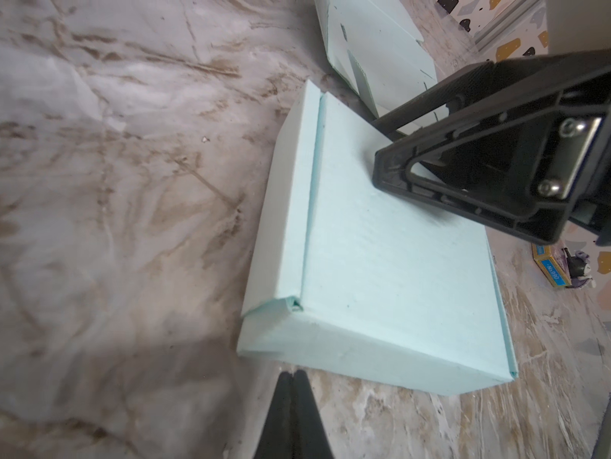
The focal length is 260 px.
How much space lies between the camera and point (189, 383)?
0.090 meters

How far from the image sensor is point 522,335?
27.4cm

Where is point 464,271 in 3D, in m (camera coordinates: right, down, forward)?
(0.086, 0.021, 0.145)

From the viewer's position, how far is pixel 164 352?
88 mm

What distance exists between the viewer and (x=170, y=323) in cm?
9.3

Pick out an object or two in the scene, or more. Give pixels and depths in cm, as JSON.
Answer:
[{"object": "box", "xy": [387, 278], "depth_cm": 10.8}, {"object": "small yellow-and-blue packet", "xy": [551, 264], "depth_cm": 37.1}]

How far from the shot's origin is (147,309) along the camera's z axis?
9.0 centimetres

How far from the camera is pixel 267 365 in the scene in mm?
109

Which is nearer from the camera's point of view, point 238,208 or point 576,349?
point 238,208

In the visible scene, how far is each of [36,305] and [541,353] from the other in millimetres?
413

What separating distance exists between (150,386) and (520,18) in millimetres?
935

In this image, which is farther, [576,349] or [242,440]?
[576,349]

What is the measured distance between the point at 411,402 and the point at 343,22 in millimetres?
307

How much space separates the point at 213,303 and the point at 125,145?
71 millimetres

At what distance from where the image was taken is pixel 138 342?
85mm

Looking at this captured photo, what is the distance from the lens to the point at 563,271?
0.374 metres

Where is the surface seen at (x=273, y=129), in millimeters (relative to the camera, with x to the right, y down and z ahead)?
(-20, -57, 160)

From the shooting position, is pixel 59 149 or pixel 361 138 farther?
pixel 361 138
